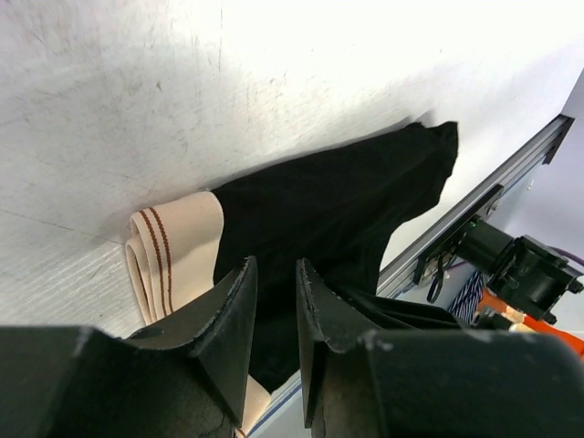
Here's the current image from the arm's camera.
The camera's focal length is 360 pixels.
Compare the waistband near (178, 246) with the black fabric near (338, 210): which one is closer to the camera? waistband
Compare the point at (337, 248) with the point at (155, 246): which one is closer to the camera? point at (155, 246)
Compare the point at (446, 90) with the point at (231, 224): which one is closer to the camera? point at (231, 224)
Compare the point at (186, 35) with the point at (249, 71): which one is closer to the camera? point at (186, 35)
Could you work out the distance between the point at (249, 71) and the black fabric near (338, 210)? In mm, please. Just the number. 107
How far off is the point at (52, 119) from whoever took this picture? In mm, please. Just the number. 109
